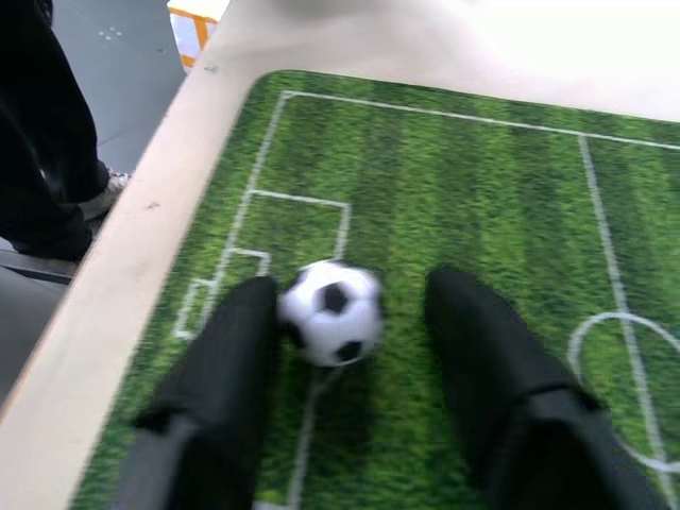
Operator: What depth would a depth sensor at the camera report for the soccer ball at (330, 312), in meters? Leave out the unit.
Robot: 0.083
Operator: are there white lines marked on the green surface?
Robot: yes, there are
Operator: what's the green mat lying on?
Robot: a pale tabletop
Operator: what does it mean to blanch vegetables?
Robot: boil them briefly, then cool them in ice water
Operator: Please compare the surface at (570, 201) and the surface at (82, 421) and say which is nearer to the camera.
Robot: surface at (82, 421)
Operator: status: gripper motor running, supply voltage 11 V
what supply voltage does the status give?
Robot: 11 V
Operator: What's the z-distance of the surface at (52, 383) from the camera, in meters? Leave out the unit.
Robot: 0.094
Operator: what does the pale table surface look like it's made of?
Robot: wood, or something like it
